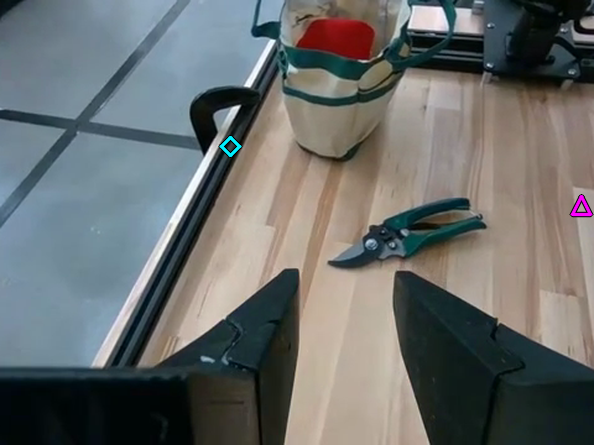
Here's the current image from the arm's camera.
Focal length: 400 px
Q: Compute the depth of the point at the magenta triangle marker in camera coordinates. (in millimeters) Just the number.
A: 437
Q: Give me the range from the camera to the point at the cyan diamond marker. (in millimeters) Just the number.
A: 528
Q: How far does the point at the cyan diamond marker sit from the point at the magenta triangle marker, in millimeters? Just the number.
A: 425
